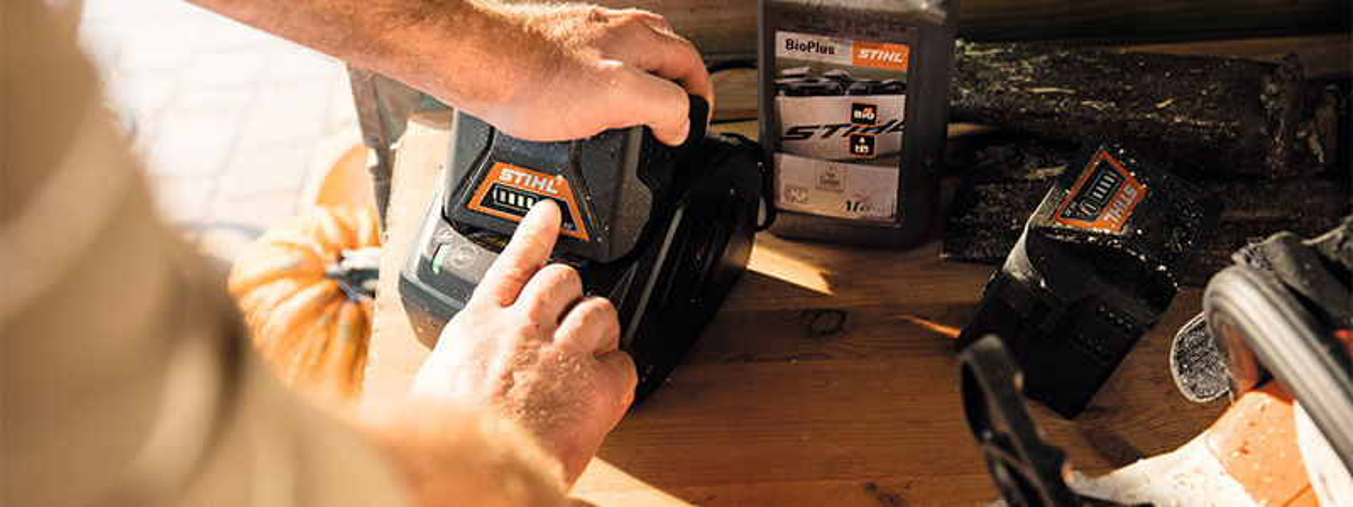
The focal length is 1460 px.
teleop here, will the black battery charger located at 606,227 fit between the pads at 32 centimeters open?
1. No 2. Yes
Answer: 2
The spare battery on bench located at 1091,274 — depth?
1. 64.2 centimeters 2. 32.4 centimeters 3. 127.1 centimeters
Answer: 1
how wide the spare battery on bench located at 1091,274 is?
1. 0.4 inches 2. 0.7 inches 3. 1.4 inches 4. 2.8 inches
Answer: 4
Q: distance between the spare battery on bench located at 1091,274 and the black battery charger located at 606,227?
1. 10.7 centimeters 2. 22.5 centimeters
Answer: 2
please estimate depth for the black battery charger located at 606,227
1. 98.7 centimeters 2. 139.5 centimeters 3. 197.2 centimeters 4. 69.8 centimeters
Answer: 4
